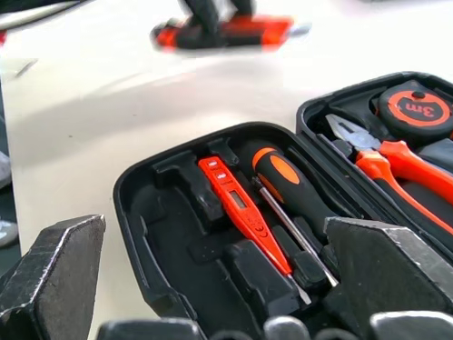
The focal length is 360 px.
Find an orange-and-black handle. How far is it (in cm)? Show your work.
Pixel: (283, 179)
Opposite edges: (278, 200), (304, 176)
Size in pixels = √((304 - 278)² + (200 - 176)²) = 35 px
True size ≈ 2.3 cm
Depth = focal length × true size / size in pixels = 360 × 2.3 / 35 = 23.7 cm
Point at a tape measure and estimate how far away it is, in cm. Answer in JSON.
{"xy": [417, 115], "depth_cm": 25.4}
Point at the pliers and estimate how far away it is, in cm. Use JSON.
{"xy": [384, 161], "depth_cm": 22.5}
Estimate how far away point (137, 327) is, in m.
0.053
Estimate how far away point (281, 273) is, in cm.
19.1
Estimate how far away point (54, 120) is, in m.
0.325
